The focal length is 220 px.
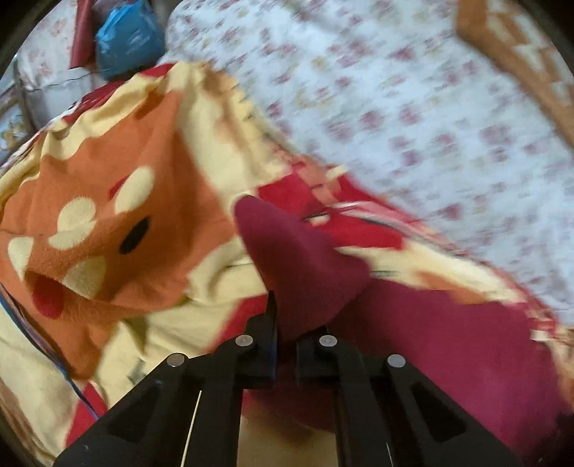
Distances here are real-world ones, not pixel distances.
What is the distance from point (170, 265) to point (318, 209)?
170mm

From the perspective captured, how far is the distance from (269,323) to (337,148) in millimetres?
246

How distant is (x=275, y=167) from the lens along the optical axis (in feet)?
0.85

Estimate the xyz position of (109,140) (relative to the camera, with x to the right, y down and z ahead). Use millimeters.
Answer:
(-162, -91, 137)

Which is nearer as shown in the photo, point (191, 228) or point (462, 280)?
point (191, 228)

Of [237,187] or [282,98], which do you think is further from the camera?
[282,98]

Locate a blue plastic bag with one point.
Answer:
(125, 39)

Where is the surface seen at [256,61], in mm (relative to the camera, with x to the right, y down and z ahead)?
(-47, -277, 255)

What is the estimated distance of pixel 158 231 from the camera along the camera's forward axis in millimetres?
149

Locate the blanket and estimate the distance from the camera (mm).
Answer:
[107,200], 113 mm

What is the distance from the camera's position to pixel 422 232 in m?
0.26

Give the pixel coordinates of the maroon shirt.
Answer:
[301,266]

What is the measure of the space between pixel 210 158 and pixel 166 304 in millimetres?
150

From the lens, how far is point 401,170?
0.25 metres

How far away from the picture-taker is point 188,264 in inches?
6.70

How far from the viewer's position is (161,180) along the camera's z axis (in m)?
0.14

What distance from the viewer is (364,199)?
275 mm

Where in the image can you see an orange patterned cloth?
[517, 50]

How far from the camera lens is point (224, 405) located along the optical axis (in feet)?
0.16

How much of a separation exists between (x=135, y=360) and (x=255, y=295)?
11.9cm

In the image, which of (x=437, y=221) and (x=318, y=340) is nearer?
(x=318, y=340)
